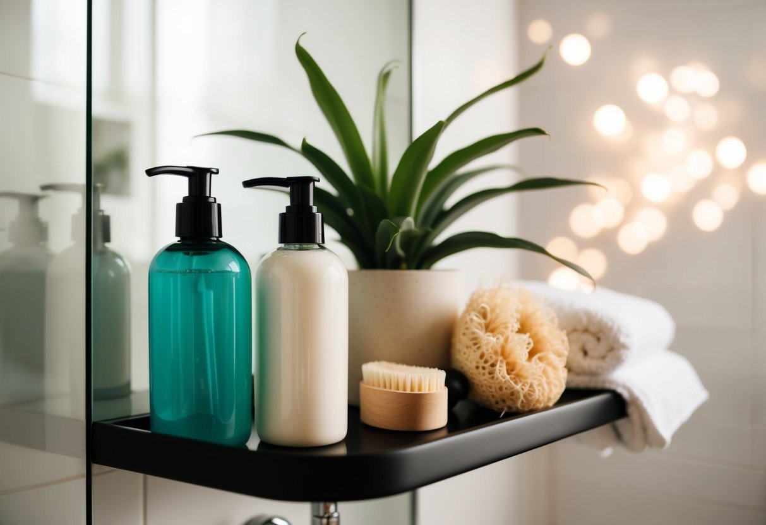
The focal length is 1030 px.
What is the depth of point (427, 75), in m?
1.200
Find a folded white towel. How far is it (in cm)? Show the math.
Pixel: (607, 327)
Edges: (521, 284), (669, 342)
Apparent span = √((669 − 521)² + (342 − 284)²) = 159 px
Actual span ≈ 14.4 cm
Distance = focal length × actual span ÷ apparent span = 1030 × 14.4 ÷ 159 = 93.3 cm
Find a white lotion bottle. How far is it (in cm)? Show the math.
Pixel: (302, 328)
Edges: (297, 176), (304, 445)
Apparent span = √((304 − 297)² + (445 − 176)²) = 269 px
Actual span ≈ 18.4 cm
Distance = focal length × actual span ÷ apparent span = 1030 × 18.4 ÷ 269 = 70.5 cm
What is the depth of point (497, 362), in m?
0.802
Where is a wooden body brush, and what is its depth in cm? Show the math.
Pixel: (402, 396)
Edges: (359, 389), (446, 405)
Apparent span = √((446 − 359)² + (405 − 389)²) = 88 px
Actual span ≈ 6.4 cm
Distance = focal length × actual span ÷ apparent span = 1030 × 6.4 ÷ 88 = 74.9 cm
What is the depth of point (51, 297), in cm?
74.6
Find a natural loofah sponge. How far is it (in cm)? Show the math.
Pixel: (510, 349)
Edges: (478, 290), (540, 408)
Apparent span = √((540 − 478)² + (408 − 290)²) = 133 px
Actual span ≈ 10.6 cm
Distance = focal length × actual span ÷ apparent span = 1030 × 10.6 ÷ 133 = 82.1 cm
